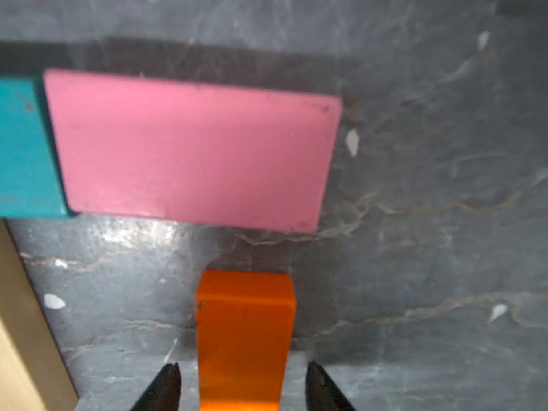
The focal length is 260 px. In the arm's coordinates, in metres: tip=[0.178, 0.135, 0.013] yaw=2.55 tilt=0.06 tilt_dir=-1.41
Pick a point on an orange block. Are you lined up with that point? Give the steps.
Orange block: at (244, 325)
Where the gripper would land: (250, 375)
Error right in the picture ≈ -0.002 m
Error up in the picture ≈ 0.029 m
Picture right, in the arm's axes = (cos(yaw), sin(yaw)) = (cos(2.55), sin(2.55)) = (-0.830, 0.558)
Picture up, in the arm's axes = (-sin(yaw), cos(yaw)) = (-0.558, -0.830)
Move = error right × picture right + error up × picture up = -0.002 × (-0.830, 0.558) + 0.029 × (-0.558, -0.830) = (-0.015, -0.025) m
New position = tip + move = (0.178, 0.135) + (-0.015, -0.025) = (0.163, 0.110) m
Length of the move = √((-0.015)² + (-0.025)²) = 0.029 m
Lined up (within 0.02 m)? 0.029 ≥ 0.02, so no
